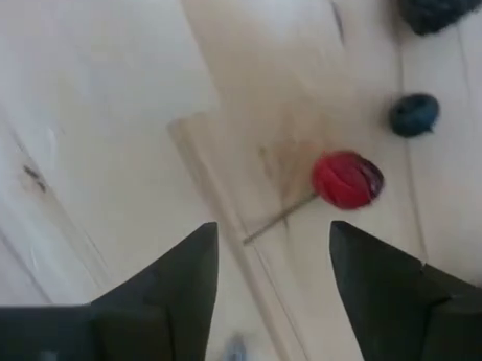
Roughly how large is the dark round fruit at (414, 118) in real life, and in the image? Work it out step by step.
Actual size ≈ 1.4 cm
Edges: (414, 94), (414, 136)
Size in the image = 136 − 94 = 42 px
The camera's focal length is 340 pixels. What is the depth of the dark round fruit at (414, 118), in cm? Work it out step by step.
Depth = focal length × actual size ÷ size in the image = 340 × 1.4 ÷ 42 = 11.3 cm
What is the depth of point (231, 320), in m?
0.143
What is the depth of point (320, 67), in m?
0.113
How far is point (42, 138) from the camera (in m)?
0.119
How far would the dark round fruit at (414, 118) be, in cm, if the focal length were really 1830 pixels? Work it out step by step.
Depth = focal length × actual size ÷ size in the image = 1830 × 1.4 ÷ 42 = 61.0 cm
